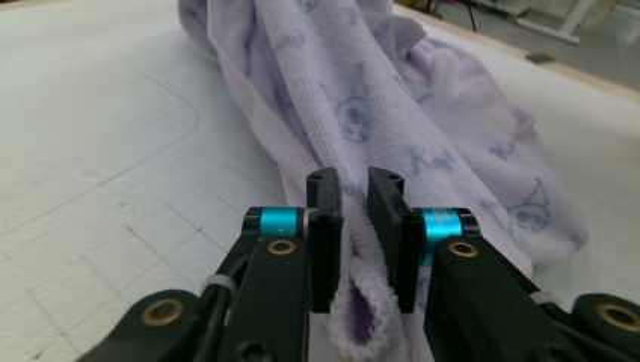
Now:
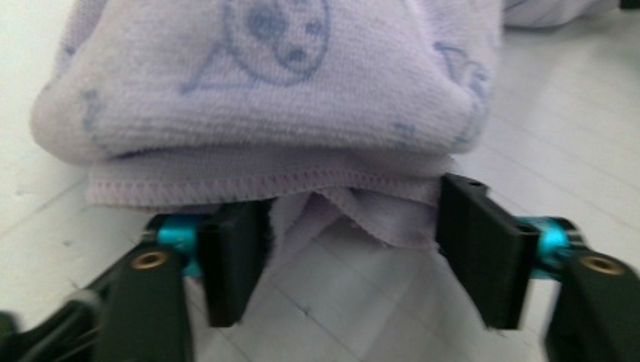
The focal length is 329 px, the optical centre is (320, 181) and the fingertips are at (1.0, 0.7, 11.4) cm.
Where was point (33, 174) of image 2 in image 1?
[93, 164]
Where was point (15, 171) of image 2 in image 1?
[80, 161]
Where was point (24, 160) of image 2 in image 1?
[86, 155]
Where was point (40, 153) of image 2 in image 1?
[97, 151]
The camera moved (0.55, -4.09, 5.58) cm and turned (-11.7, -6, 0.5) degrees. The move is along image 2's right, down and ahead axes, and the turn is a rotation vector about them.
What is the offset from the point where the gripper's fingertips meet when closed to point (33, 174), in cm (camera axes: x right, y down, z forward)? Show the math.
In image 1: (93, 164)
Lens distortion: small
Without the rotation = (93, 164) rotated by (11.7, 6, -0.5) degrees = (134, 100)
Disparity in x = 134 - 33 = 101 px
Pixels from centre = 134 - 320 = -186 px
Depth = (focal length * move right - pixels from centre * move ahead) / disparity = (329 * 0.55 - (-186) * 5.58) / 101 = (180.95 - (-1037.88)) / 101 = 1218.83 / 101 = 12.1 cm
Right of the camera ~ -10.7 cm
Down from the camera ~ -0.3 cm
From the fingertips = (right, down, depth) - fingertips = (-10.7, -0.3, 12.1) - (1.0, 0.7, 11.4) = (-11.7, -1.0, 0.7) cm
Between the fingers? no
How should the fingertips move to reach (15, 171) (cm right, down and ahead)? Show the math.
In image 1: (80, 161)
Lens distortion: small
Without the rotation = (80, 161) rotated by (11.7, 6, -0.5) degrees = (122, 97)
Disparity in x = 122 - 15 = 107 px
Pixels from centre = 122 - 320 = -198 px
Depth = (focal length * move right - pixels from centre * move ahead) / disparity = (329 * 0.55 - (-198) * 5.58) / 107 = (180.95 - (-1104.84)) / 107 = 1285.79 / 107 = 12.0 cm
Right of the camera = (x - centre x) * depth / focal length = (15 - 320) * 12.0 / 329 = -11.1 cm
Down from the camera = (y - centre y) * depth / focal length = (171 - 181) * 12.0 / 329 = -0.4 cm
From the fingertips = (right, down, depth) - fingertips = (-11.1, -0.4, 12.0) - (1.0, 0.7, 11.4) = (-12.1, -1.1, 0.6) cm
Between the fingers? no
